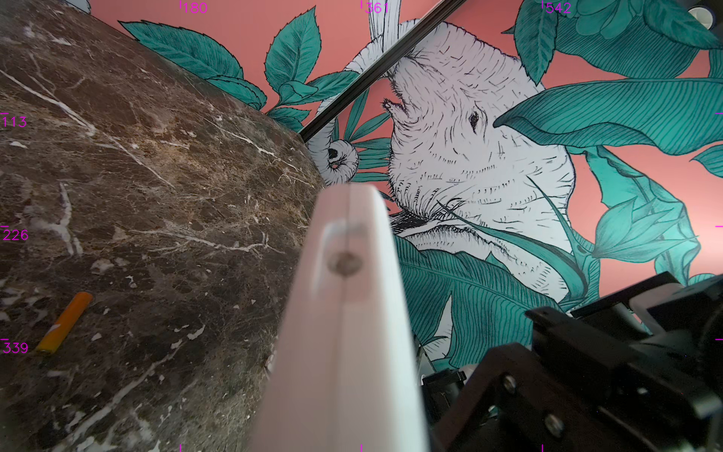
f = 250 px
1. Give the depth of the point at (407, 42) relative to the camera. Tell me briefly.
Looks like 801 millimeters.
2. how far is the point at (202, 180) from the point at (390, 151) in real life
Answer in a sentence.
That's roughly 590 millimeters.
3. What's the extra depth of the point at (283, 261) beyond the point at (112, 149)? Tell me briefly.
Looks like 154 millimeters.
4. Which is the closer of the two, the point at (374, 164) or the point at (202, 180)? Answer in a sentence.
That would be the point at (202, 180).
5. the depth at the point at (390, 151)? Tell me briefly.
Estimated at 835 millimeters.
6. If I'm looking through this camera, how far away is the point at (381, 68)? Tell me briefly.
Depth: 834 millimeters.
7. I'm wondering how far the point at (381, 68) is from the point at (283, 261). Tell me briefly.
Roughly 692 millimeters.
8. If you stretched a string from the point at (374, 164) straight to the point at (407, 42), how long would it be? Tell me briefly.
Somewhere around 368 millimeters.
